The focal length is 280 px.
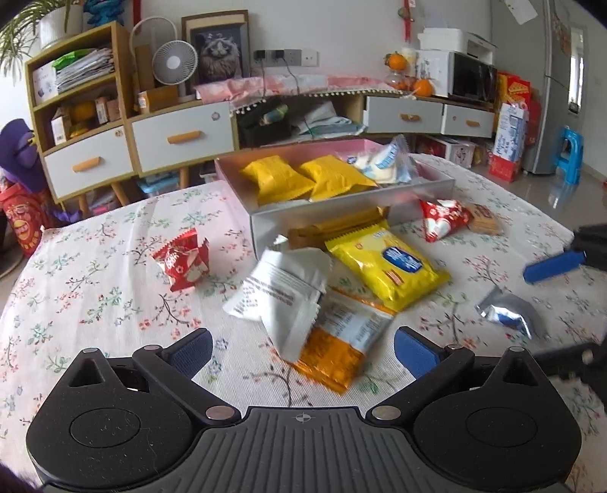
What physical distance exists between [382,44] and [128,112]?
4.159ft

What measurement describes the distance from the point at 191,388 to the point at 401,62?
161.3 centimetres

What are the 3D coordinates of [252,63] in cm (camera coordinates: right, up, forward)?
(-23.2, 88.3, 102.1)

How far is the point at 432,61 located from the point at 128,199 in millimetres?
1603

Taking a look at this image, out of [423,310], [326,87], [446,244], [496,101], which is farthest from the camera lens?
[496,101]

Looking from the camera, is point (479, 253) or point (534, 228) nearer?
point (479, 253)

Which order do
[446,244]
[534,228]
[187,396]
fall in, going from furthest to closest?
[534,228], [446,244], [187,396]

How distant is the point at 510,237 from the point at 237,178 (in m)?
0.38

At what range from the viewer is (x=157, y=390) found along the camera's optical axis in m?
0.07

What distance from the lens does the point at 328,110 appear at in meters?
1.09

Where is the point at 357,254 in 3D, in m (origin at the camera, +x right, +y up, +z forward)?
(0.042, 0.007, 0.223)

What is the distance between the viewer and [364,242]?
23.1cm

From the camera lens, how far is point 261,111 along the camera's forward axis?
931 mm

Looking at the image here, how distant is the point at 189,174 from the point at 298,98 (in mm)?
533

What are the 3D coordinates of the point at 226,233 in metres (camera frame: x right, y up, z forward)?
(-0.085, 0.032, 0.301)

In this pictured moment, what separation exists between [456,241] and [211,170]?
3.202ft

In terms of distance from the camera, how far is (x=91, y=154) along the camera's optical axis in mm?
759

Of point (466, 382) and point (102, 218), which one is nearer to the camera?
point (466, 382)

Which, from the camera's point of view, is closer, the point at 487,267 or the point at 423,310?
the point at 423,310

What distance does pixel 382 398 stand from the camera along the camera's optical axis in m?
0.15

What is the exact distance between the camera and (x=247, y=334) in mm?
193

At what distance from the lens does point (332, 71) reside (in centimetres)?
117.9

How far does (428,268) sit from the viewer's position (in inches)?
8.02
